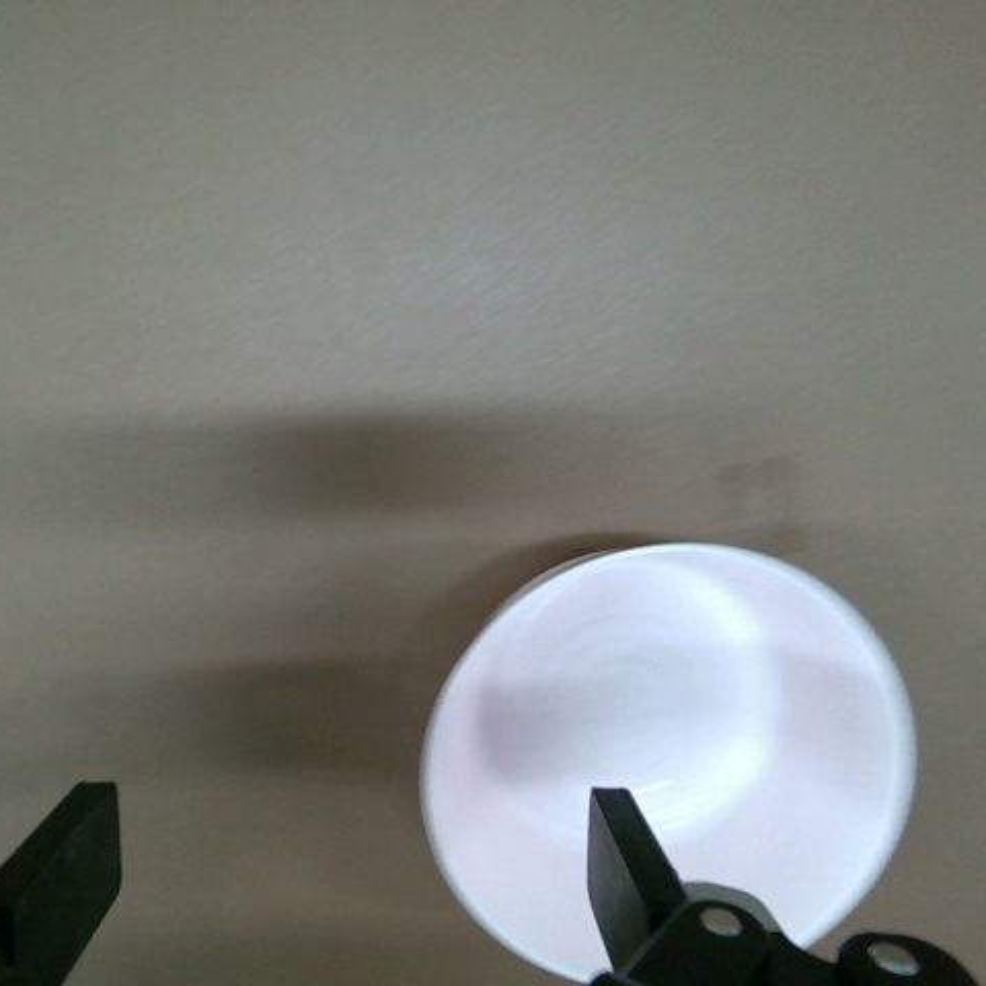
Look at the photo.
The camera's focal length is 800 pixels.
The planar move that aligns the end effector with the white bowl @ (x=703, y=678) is 0.099 meters right and 0.003 meters up.
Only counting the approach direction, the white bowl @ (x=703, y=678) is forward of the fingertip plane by 0.075 meters.
